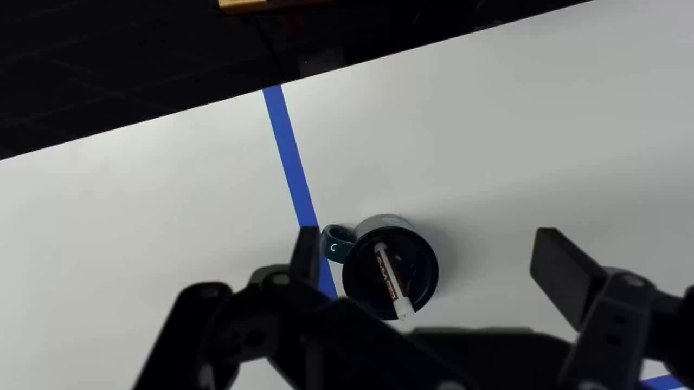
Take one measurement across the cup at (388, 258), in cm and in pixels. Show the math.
Actual size ≈ 9.8 cm
Edges: (343, 285), (423, 238)
Apparent size = √((423 - 343)² + (285 - 238)²) = 93 px
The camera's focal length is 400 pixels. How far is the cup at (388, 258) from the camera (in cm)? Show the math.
Distance from the camera = focal length · actual size / apparent size = 400 · 9.8 / 93 = 42.2 cm
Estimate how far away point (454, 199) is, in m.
0.50
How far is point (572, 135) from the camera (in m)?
0.48
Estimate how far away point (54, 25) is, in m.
1.35
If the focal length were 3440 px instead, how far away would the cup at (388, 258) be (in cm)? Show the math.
Distance from the camera = focal length · actual size / apparent size = 3440 · 9.8 / 93 = 362.5 cm
